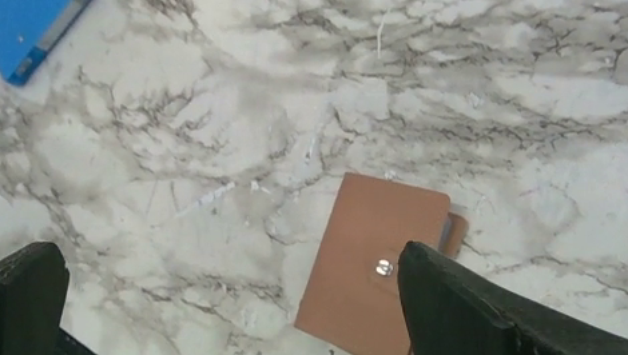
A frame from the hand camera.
1. How far does the surface at (54, 90) lie from the point of view of this shot?
544 mm.
2. Verify: the surface at (591, 272) has smaller depth from the camera than the surface at (175, 118).
Yes
3. What distance separates the surface at (412, 99) from the camera?
The camera is 385 mm from the surface at (412, 99).
4. Depth of the surface at (454, 132) from the viewer?
369 mm, roughly.
5. Depth estimate for the surface at (189, 148), please.
Roughly 455 mm from the viewpoint.
6. Give the depth of the surface at (128, 292) relative to the camera.
452 mm from the camera.
7. Give me the direct distance from the surface at (454, 132) to the surface at (189, 148).
It's about 205 mm.
